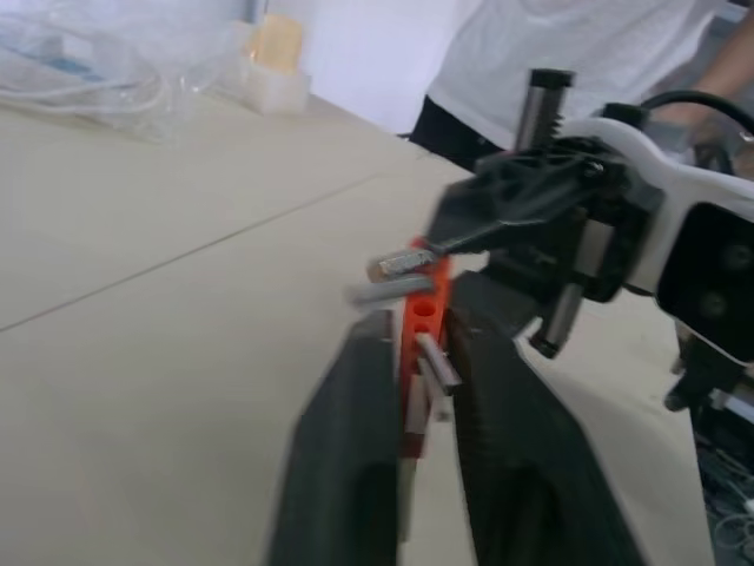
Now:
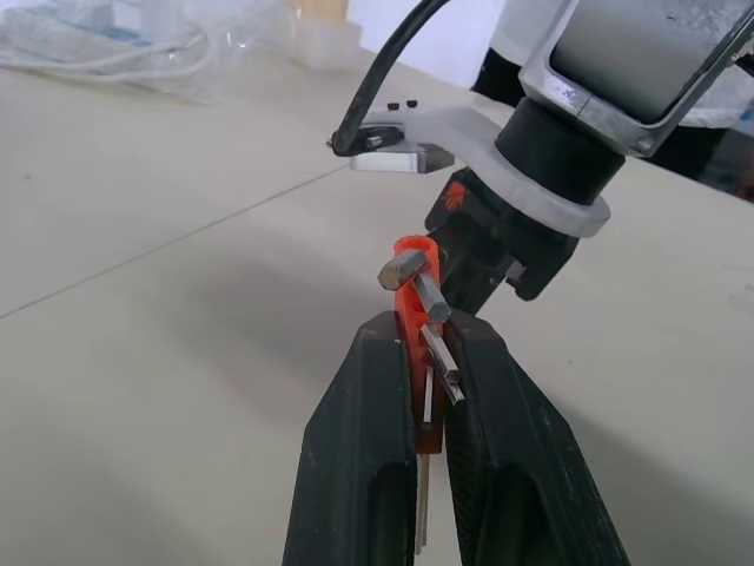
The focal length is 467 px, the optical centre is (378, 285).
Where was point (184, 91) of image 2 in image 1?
[135, 128]
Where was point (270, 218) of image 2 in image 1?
[217, 260]
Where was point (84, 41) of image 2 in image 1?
[32, 72]
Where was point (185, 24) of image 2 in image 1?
[140, 63]
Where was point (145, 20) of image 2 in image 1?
[99, 56]
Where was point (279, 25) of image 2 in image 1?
[234, 69]
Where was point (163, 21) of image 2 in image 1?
[117, 59]
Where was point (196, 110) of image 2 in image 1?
[146, 148]
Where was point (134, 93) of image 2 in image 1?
[83, 127]
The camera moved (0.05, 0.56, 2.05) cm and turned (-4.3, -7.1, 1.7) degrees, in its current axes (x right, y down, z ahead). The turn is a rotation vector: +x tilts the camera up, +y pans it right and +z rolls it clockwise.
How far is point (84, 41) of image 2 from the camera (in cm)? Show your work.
Match in image 1: (32, 72)
Lens distortion: too large to triangulate
Estimated depth ≈ 44.4 cm
